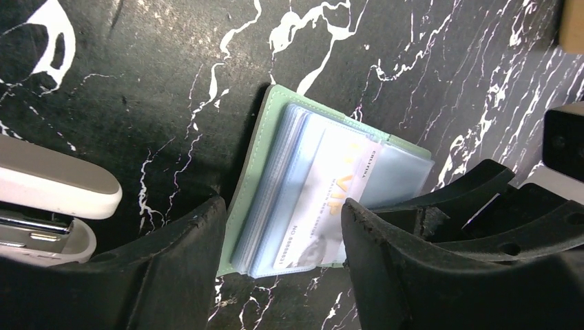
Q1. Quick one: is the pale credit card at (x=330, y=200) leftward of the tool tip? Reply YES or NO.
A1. NO

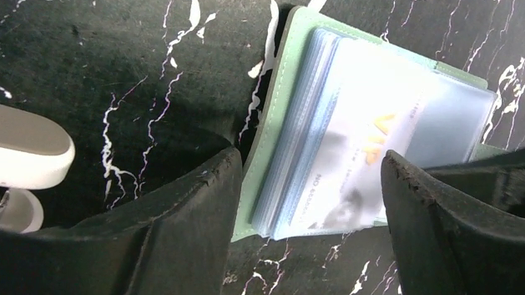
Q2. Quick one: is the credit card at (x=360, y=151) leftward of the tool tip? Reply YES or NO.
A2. NO

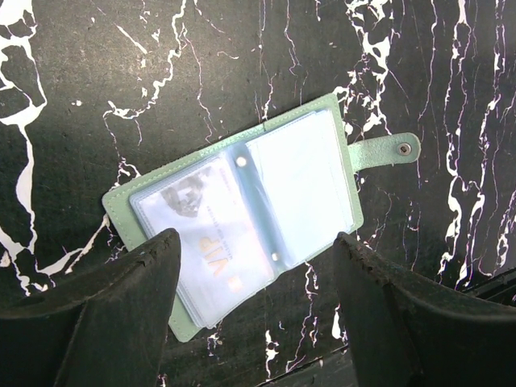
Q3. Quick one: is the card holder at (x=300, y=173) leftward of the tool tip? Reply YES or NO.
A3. NO

